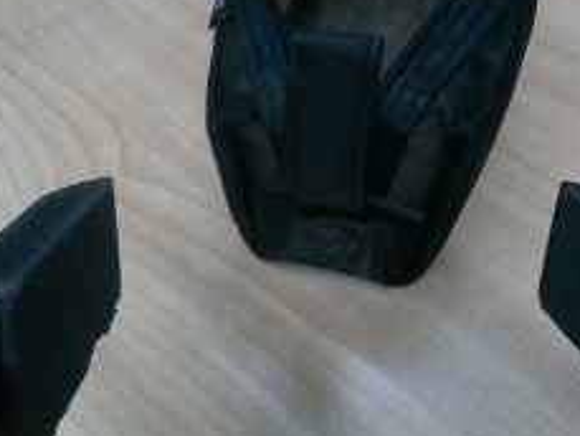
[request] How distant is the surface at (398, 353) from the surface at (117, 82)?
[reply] approx 16.7cm
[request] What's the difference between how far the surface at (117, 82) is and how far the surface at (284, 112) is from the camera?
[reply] 12.1cm farther.
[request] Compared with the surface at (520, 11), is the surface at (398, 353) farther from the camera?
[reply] yes
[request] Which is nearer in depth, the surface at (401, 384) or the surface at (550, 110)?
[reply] Should be the surface at (401, 384).
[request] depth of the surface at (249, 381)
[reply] The depth is 15.2cm.
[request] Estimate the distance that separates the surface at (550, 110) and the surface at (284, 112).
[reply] Looks like 14.3cm.
